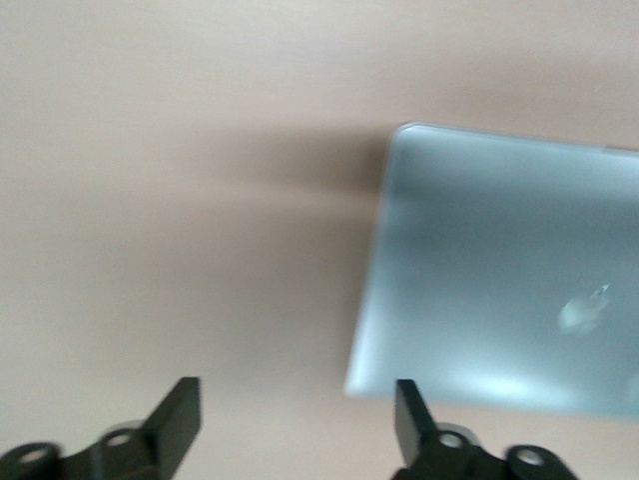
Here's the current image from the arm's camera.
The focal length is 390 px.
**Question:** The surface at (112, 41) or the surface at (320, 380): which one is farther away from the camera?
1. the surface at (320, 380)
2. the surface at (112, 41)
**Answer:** 1. the surface at (320, 380)

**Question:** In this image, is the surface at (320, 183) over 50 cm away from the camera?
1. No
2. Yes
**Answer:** 1. No

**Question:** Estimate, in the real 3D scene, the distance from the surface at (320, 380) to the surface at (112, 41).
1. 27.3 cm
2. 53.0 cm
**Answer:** 1. 27.3 cm

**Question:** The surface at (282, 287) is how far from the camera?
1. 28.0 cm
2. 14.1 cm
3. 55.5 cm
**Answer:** 1. 28.0 cm

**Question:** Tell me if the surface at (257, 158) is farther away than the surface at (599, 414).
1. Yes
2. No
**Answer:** 2. No

